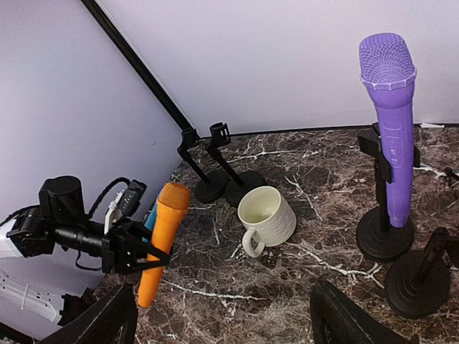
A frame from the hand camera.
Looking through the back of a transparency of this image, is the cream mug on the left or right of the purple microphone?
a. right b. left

a

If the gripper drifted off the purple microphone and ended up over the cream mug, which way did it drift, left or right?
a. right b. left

b

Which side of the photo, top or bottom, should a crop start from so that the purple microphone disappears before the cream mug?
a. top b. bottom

a

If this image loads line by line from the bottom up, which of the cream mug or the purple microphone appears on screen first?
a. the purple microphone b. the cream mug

b

